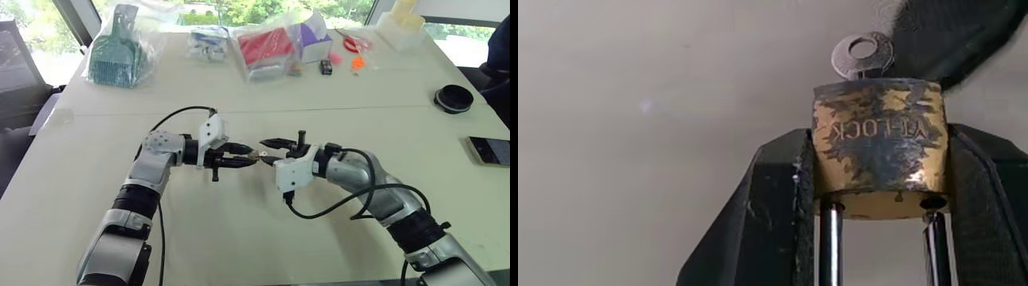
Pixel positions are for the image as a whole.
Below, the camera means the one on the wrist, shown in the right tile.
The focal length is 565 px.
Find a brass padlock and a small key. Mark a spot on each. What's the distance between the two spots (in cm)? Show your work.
Brass padlock: at (880, 145), depth ≈ 9.1 cm
Small key: at (862, 58), depth ≈ 10.5 cm
Difference across the image ≈ 1.5 cm
Depth difference = 10.5 − 9.1 = 1.4 cm
Total distance = √(difference across the image² + depth difference²) = √(1.5² + 1.4²) = 2.1 cm
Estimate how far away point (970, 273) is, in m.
0.08
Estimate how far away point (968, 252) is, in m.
0.08
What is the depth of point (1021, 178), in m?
0.07
